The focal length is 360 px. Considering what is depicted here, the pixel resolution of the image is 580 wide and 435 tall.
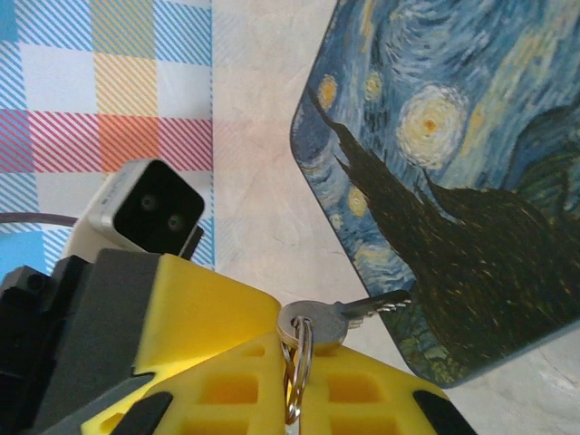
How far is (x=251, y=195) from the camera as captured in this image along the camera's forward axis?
1.419 feet

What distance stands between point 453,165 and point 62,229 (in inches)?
23.33

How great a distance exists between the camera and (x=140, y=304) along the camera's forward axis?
3.89 inches

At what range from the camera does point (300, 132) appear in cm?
16.6

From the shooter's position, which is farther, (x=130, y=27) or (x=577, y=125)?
(x=130, y=27)

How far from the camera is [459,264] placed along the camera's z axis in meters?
0.097

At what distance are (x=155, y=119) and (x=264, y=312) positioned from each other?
54.0 centimetres

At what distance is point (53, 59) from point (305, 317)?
0.577 metres

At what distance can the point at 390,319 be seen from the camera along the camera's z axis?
0.123 metres

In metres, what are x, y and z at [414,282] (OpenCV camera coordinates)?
(0.040, 0.020, 0.112)

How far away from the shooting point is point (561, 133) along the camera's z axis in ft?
0.238

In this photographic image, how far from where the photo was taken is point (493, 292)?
0.290ft

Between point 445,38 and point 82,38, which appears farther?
point 82,38

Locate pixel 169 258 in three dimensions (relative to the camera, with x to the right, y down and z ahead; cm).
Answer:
(-3.4, 1.2, 10.5)

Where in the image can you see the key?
[353,313]

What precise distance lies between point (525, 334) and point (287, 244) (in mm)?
279

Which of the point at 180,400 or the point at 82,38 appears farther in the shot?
the point at 82,38

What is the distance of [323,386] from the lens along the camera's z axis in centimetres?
6.5
